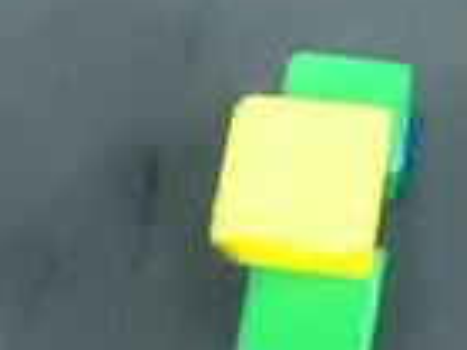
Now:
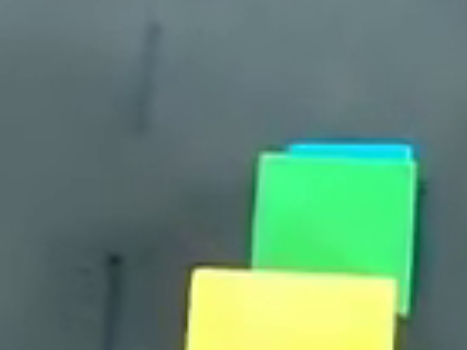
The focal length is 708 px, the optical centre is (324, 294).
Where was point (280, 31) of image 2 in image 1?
[308, 2]
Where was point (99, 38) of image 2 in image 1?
out of view
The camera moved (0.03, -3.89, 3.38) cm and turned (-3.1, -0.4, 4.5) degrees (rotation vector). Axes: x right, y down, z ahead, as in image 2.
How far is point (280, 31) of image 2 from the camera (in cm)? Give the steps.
In image 1: (308, 2)
Lens distortion: too large to triangulate
Depth by eye ~ 19.8 cm
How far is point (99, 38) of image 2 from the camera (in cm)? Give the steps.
In image 1: out of view, so can't triangulate
Depth by eye ~ 20.3 cm
